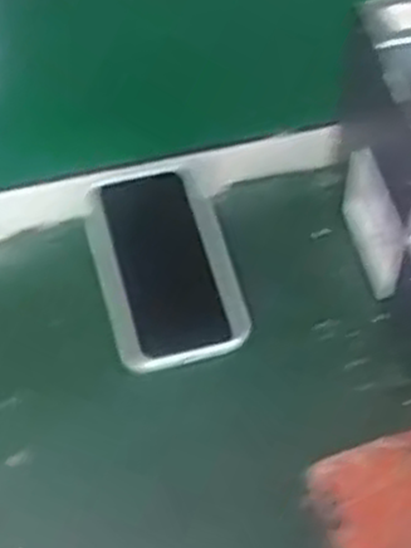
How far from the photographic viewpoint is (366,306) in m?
0.600

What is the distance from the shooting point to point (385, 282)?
588 millimetres

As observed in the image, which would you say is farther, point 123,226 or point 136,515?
point 123,226

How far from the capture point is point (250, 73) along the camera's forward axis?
3.654 ft

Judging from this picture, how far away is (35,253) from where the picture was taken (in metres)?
0.609

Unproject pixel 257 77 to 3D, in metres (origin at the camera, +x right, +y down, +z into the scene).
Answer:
(0.062, -0.230, 1.126)

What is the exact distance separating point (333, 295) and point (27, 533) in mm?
243

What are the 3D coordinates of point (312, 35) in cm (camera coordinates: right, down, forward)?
(12.4, -27.0, 109.0)

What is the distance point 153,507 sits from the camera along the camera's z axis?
0.529 meters

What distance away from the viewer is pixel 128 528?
0.522 meters

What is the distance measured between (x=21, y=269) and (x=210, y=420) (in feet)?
0.503

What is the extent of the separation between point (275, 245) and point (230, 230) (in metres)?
0.032

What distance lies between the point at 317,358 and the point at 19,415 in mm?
186

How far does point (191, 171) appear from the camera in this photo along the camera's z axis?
659 millimetres

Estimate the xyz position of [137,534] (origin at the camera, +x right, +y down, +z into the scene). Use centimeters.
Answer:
(-3.9, 14.8, 52.0)

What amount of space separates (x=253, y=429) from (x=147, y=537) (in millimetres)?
91

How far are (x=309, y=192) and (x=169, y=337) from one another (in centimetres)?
15.5

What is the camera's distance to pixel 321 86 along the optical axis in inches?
45.89

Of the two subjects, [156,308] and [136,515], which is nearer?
[136,515]

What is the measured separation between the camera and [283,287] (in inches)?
24.06
